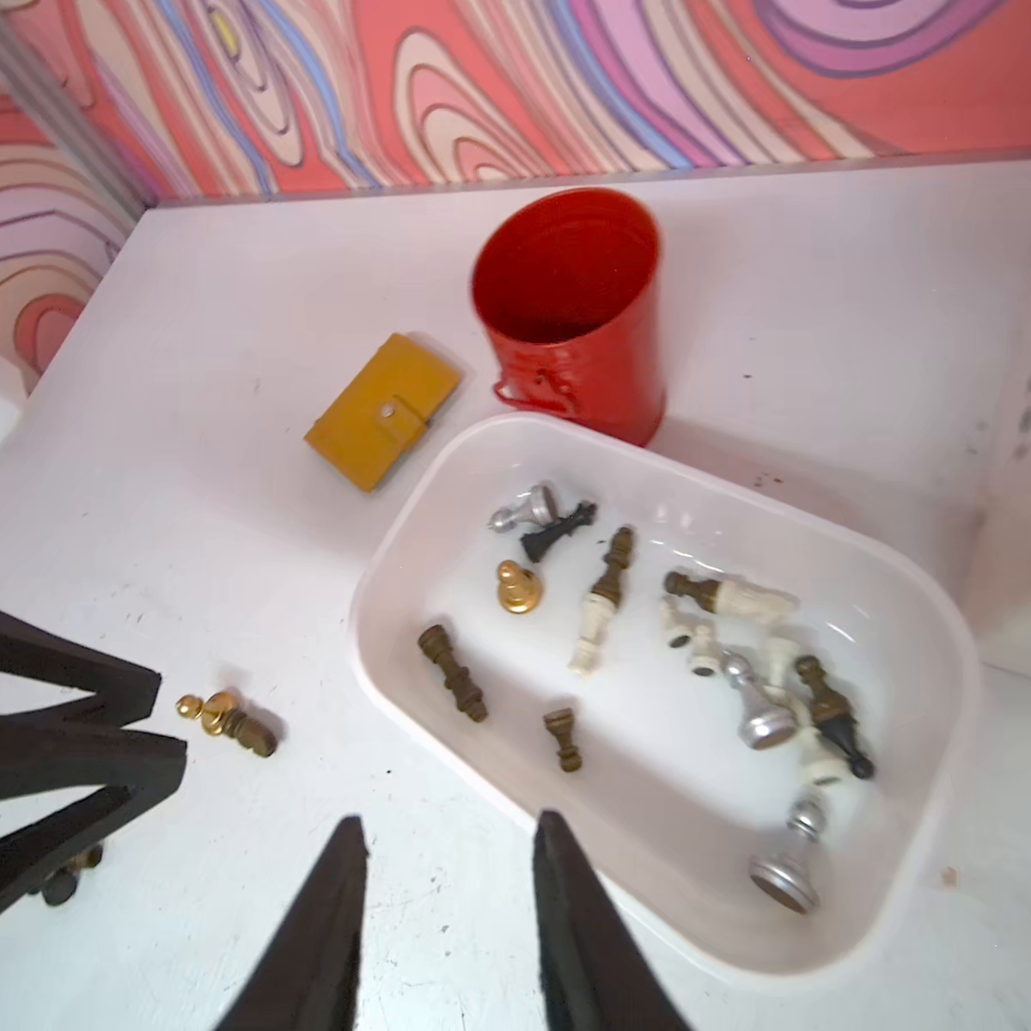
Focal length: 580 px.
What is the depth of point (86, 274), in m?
0.713
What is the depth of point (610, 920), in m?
0.070
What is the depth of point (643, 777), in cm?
28.5
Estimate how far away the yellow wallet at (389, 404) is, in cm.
41.4
